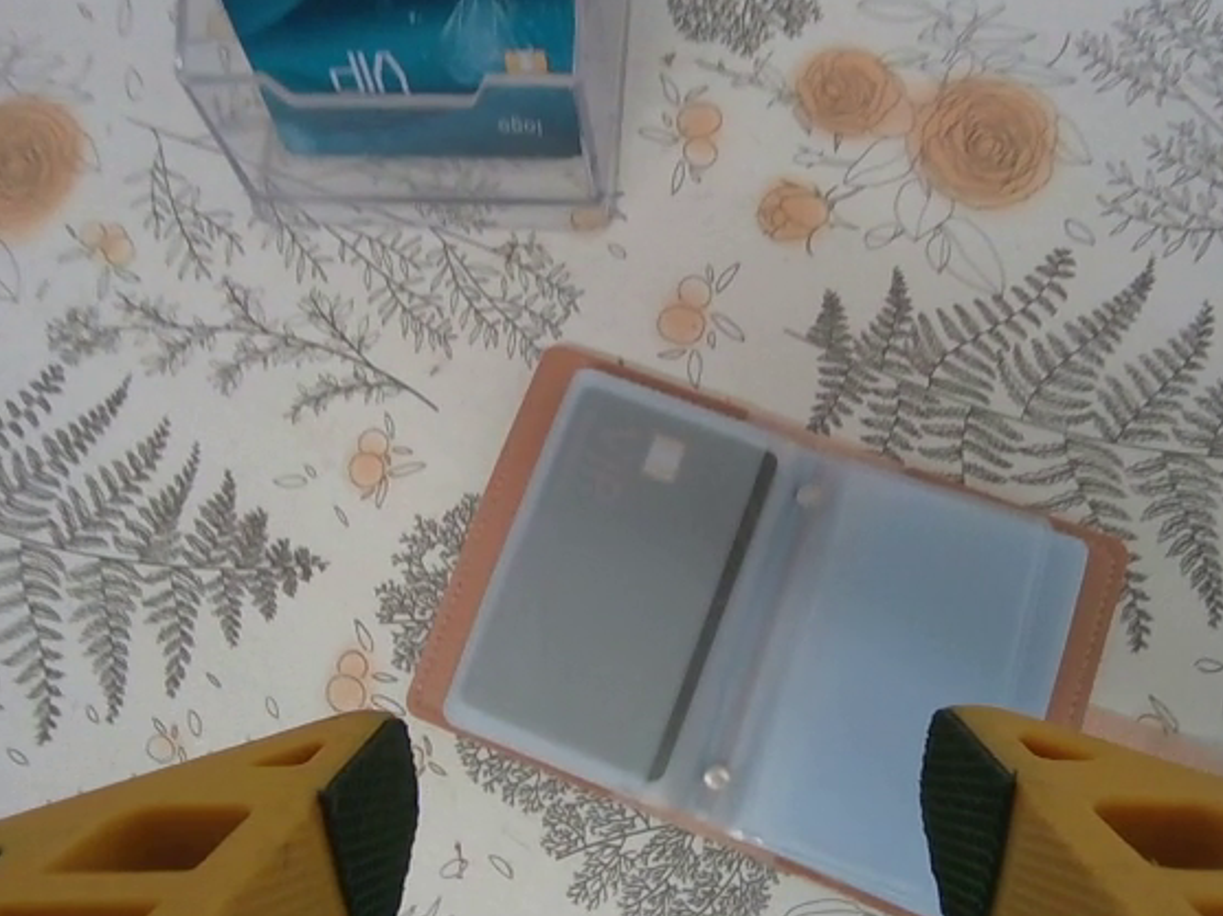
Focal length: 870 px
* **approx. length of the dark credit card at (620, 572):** 9.0 centimetres.
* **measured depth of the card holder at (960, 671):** 20.9 centimetres.
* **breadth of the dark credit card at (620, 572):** 5.6 centimetres.
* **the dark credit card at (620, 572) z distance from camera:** 21.8 centimetres.
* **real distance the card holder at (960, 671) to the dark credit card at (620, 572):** 8.6 centimetres.
